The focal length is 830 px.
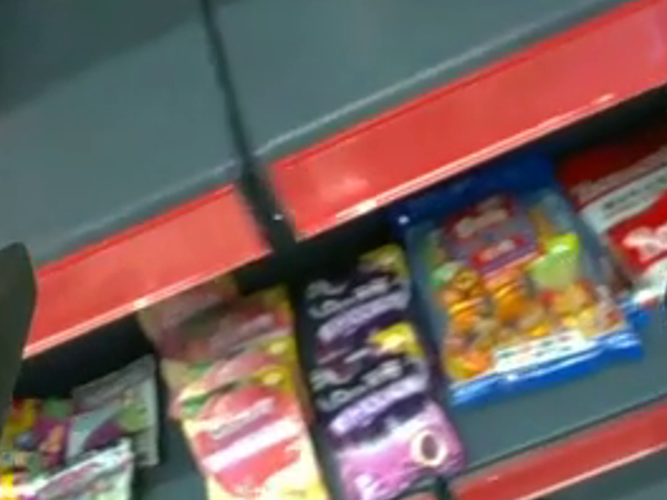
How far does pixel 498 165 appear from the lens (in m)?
0.842

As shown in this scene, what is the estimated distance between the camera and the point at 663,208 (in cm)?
75.6

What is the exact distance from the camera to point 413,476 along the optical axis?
0.708 meters

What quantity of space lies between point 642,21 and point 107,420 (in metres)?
0.663

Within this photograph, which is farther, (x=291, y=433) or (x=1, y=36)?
(x=291, y=433)

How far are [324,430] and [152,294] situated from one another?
0.388 metres

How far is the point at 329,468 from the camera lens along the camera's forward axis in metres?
0.743

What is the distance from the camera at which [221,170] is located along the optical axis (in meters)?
0.405

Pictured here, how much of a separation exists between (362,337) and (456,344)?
0.322 feet

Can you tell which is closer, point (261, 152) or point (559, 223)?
point (261, 152)

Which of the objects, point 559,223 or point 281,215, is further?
point 559,223

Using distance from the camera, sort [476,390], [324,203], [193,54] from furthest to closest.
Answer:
[476,390] → [193,54] → [324,203]

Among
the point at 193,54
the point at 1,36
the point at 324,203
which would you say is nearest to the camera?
the point at 324,203

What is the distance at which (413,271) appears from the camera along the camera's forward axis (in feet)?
2.643

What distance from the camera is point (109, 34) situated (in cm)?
52.8

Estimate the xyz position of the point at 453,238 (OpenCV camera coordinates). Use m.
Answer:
(0.114, -0.008, 0.808)

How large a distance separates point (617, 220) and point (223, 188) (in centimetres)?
48.7

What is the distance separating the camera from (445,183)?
84.7 cm

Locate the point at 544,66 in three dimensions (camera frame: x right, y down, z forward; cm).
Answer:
(9.3, -8.0, 38.3)

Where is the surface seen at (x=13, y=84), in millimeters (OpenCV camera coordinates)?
(-203, -104, 533)

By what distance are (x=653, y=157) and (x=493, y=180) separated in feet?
0.482

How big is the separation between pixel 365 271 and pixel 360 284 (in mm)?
16

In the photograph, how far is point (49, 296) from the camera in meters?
0.411
